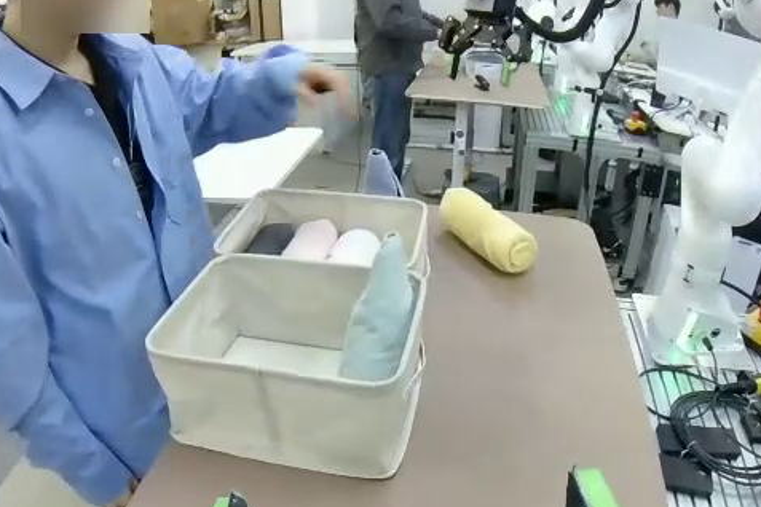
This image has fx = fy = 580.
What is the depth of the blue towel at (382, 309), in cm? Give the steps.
Real span ≈ 6.5 cm
Endpoints: (356, 303), (412, 316)
Span in the image = √((412 - 356)² + (316 - 303)²) = 57 px
Depth = focal length · real span / span in the image = 580 · 6.5 / 57 = 66.1 cm
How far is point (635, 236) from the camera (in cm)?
244.3
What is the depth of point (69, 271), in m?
0.605
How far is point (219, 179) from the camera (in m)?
1.403
